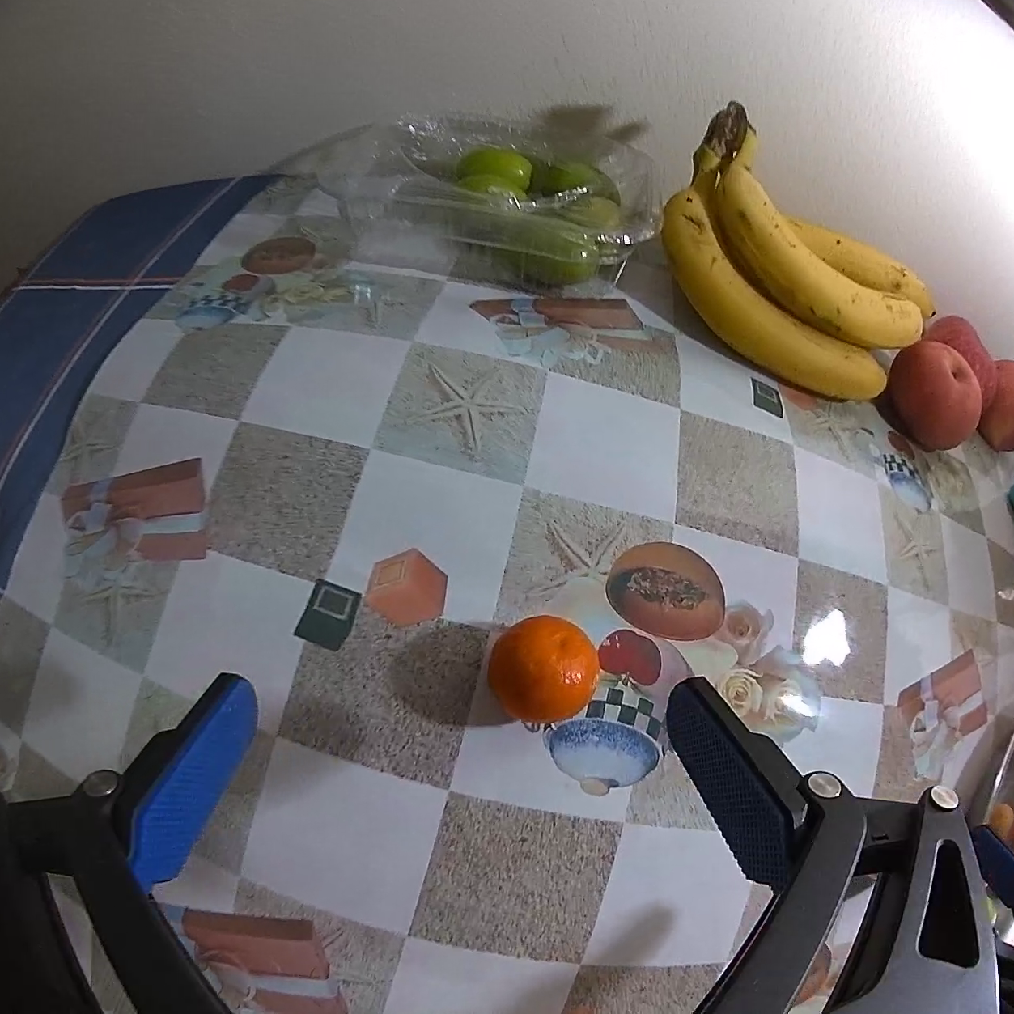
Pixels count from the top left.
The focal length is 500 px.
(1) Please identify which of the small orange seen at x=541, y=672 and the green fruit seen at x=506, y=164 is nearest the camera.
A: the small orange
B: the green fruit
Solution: A
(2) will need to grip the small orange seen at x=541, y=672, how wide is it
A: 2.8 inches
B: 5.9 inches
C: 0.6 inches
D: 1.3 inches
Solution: D
